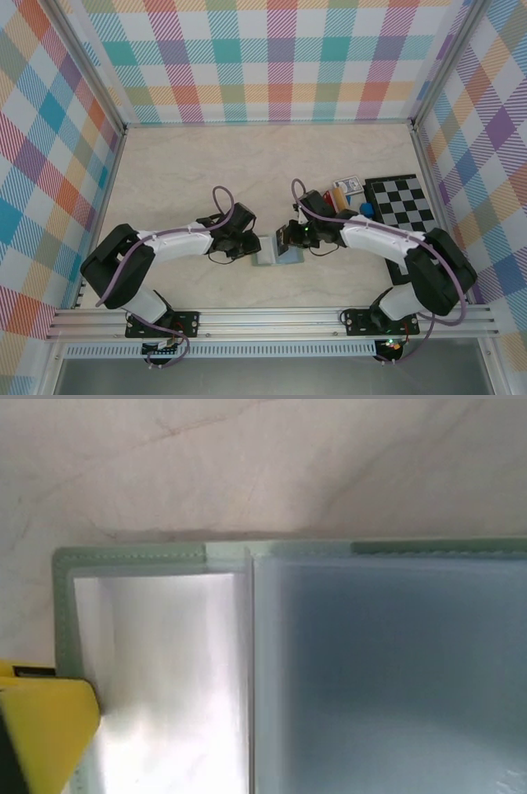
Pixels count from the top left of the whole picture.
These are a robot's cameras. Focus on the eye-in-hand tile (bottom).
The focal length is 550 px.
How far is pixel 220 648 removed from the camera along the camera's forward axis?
152 mm

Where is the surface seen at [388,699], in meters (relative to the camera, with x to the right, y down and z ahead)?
(0.030, 0.025, 0.131)

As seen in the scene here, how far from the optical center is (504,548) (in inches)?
4.45

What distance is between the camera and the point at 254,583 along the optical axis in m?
0.144

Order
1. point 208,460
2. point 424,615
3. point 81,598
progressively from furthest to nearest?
1. point 81,598
2. point 208,460
3. point 424,615

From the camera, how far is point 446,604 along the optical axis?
12.0cm

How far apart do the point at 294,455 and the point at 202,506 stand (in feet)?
0.102

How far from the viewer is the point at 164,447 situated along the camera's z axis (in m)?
0.157

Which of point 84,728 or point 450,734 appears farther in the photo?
point 84,728

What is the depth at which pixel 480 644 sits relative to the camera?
118 millimetres

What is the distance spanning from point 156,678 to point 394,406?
3.91 inches

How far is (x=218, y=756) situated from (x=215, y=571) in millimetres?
55

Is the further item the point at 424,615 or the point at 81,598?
the point at 81,598

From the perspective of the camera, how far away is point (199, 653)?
0.156 m

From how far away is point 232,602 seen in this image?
14.8 cm

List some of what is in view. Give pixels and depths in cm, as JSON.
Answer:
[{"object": "thin sheet", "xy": [251, 698], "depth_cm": 14.7}]

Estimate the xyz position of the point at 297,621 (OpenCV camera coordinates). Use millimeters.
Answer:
(9, 7, 140)
